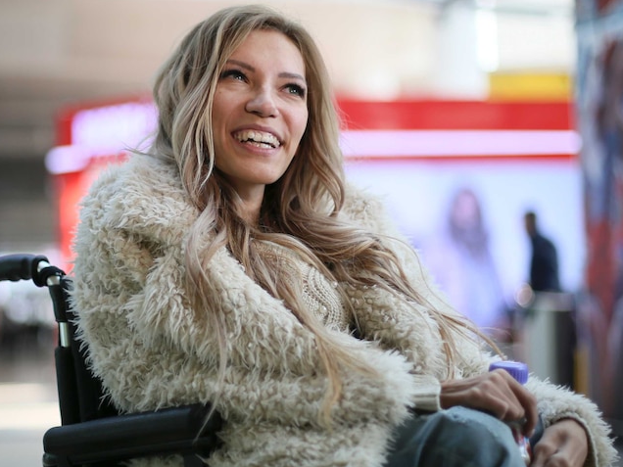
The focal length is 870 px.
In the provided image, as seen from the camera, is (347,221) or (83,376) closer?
(83,376)

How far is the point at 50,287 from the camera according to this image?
5.49 ft

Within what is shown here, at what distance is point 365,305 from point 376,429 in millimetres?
445

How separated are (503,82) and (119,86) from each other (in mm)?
7064

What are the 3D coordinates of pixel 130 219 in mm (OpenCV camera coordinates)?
(-309, -23, 1498)

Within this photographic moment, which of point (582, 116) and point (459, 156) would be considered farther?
point (459, 156)

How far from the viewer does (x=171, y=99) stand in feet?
5.93

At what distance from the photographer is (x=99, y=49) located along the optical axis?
46.2 ft

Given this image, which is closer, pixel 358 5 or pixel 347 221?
pixel 347 221

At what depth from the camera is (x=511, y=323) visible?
960cm

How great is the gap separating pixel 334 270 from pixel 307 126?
360 mm

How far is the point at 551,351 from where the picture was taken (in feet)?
19.9

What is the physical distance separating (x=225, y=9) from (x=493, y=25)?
14.2m

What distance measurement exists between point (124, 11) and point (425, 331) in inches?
514

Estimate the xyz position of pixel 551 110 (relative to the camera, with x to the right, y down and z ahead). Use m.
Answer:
(2.76, -1.41, 10.00)

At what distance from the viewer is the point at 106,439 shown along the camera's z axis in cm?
141

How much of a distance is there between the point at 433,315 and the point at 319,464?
0.55 m

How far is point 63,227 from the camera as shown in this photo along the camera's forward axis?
10.3 metres

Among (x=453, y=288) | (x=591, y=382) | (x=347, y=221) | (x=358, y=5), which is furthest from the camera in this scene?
(x=358, y=5)

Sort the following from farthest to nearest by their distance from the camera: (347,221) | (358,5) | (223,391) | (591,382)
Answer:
(358,5)
(591,382)
(347,221)
(223,391)

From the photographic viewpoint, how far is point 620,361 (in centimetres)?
509

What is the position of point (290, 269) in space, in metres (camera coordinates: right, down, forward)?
(-0.04, 0.07, 1.72)

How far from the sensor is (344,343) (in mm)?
1479
